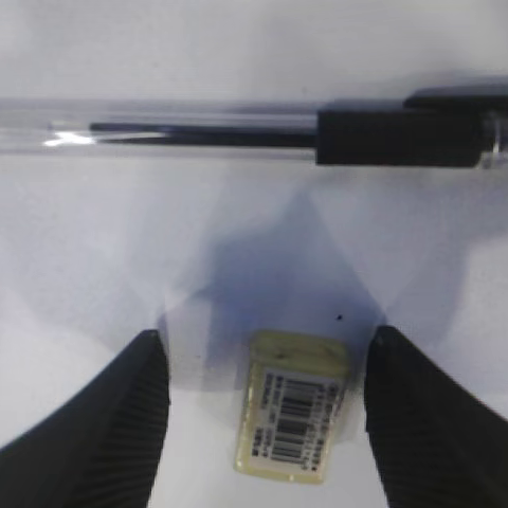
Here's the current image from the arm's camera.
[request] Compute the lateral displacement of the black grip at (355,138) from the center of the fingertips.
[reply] right by 1.7 cm
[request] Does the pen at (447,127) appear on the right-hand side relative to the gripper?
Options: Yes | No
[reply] Yes
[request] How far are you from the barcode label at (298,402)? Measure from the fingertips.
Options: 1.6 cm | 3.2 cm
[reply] 1.6 cm
